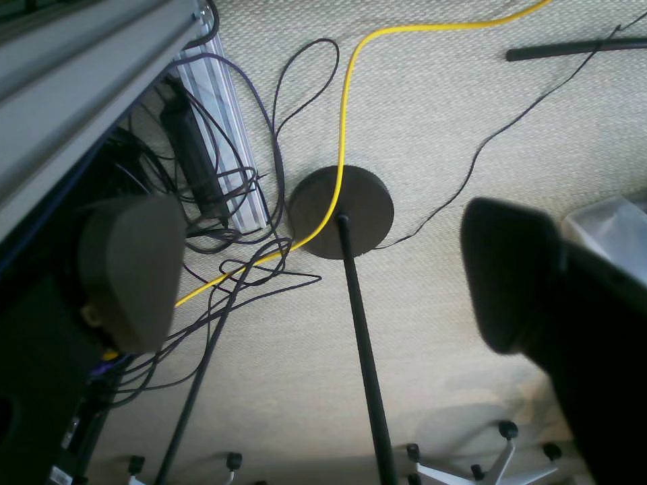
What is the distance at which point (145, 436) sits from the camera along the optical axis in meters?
1.429

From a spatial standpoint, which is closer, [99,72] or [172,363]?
[99,72]

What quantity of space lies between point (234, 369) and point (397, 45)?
0.996m

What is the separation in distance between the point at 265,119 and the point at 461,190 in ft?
1.406

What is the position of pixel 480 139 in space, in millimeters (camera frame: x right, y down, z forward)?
(301, -197, 710)

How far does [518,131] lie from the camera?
70.2 cm

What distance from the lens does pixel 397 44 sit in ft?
1.934

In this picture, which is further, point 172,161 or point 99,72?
point 172,161

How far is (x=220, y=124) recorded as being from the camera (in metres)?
0.628

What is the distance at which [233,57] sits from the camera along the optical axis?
22.90 inches

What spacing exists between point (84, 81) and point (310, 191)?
509 mm

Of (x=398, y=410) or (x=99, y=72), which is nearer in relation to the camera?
(x=99, y=72)

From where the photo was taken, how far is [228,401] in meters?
1.286

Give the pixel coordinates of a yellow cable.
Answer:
[344,99]

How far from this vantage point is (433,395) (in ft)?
4.432

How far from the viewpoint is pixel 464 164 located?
74.3cm

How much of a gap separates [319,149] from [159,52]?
375mm

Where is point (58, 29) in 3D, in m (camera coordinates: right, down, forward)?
(-0.172, -0.138, 0.235)
